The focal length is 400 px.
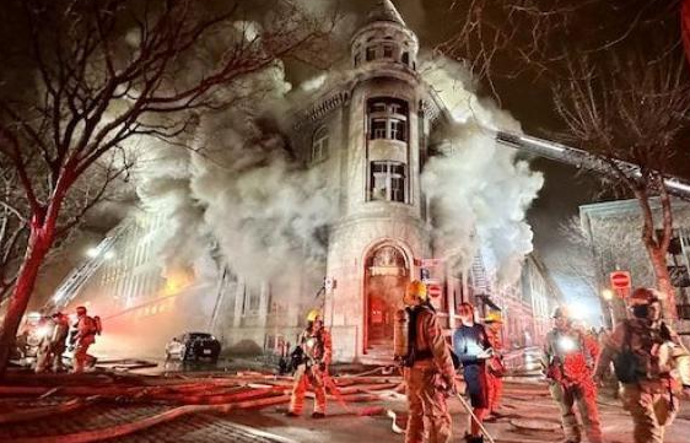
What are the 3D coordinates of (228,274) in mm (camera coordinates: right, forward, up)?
(-7942, 28477, -3620)

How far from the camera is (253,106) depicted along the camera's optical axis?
95.7ft

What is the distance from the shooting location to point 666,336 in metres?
4.56

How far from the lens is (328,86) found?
27.7 meters

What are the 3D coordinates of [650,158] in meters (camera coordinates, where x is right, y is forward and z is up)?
(10.02, 12.67, 2.06)

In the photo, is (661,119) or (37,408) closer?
(37,408)

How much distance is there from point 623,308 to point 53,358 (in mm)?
28011

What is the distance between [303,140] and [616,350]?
26391mm

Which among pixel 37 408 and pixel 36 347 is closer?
pixel 37 408

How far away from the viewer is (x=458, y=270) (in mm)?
23664

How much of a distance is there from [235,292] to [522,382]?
18804 mm

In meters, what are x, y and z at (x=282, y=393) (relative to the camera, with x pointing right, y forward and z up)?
(-1.51, 10.14, -4.24)

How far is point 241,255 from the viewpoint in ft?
84.6

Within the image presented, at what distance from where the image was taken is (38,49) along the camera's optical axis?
10465 millimetres

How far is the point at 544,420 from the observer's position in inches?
306

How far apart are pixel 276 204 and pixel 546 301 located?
33.1 m

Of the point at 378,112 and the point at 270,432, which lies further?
the point at 378,112

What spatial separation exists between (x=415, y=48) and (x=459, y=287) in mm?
16207

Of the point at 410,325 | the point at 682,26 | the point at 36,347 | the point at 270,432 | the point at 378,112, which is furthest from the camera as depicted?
the point at 378,112

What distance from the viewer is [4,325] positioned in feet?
32.6

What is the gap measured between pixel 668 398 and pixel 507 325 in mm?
26425

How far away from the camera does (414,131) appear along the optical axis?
24585mm

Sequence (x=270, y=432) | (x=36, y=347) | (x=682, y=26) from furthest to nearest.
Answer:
1. (x=36, y=347)
2. (x=270, y=432)
3. (x=682, y=26)
